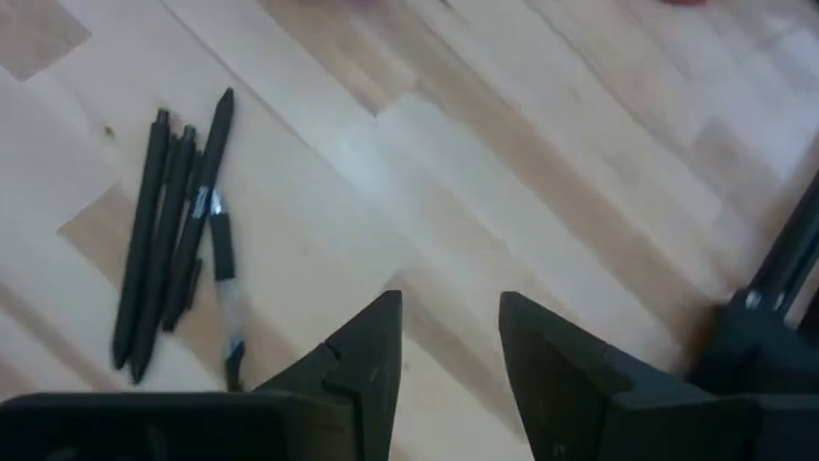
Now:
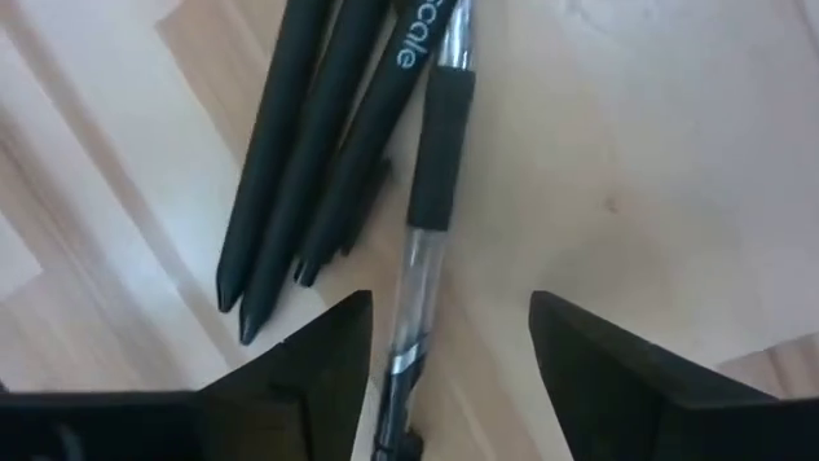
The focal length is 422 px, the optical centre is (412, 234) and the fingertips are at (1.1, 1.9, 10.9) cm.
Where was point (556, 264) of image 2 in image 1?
[274, 260]
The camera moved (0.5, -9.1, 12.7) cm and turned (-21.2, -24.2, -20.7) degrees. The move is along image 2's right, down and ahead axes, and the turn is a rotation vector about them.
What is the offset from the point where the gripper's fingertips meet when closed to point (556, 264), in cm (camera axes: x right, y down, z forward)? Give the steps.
Same point in image 1: (274, 260)
Lens distortion: small
Without the rotation = (274, 260) rotated by (21.2, 24.2, 20.7) degrees = (482, 83)
Shift in y = 83 - 264 = -181 px
Pixels from centre = 83 - 234 = -151 px
Depth = (focal length * move down - pixels from centre * move ahead) / shift = (422 * (-9.1) - (-151) * 12.7) / (-181) = (-3840.2 - (-1917.7)) / (-181) = -1922.5 / (-181) = 10.6 cm
Right of the camera = (x - centre x) * depth / focal length = (556 - 412) * 10.6 / 422 = 3.6 cm
Down from the camera = (y - centre y) * depth / focal length = (264 - 234) * 10.6 / 422 = 0.8 cm
From the fingertips = (right, down, depth) - fingertips = (3.6, 0.8, 10.6) - (1.1, 1.9, 10.9) = (2.5, -1.1, -0.3) cm
If I closed now, would that point be between the fingertips? maybe
